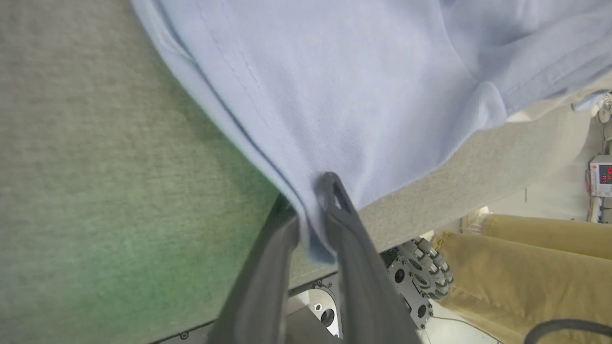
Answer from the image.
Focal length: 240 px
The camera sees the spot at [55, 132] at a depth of 6 cm.
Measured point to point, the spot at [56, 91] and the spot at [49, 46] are 1 cm apart.
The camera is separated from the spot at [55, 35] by 6 cm.
